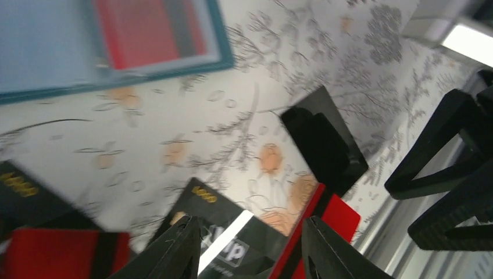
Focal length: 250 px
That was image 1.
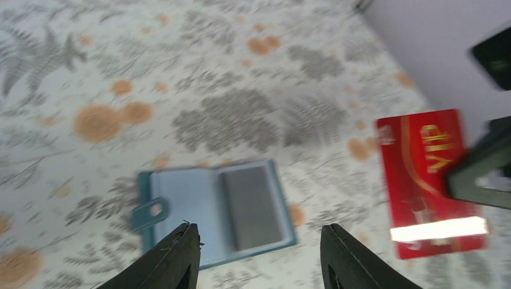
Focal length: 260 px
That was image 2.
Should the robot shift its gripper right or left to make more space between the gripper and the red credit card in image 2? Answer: left
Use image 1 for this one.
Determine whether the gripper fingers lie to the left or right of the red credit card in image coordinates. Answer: right
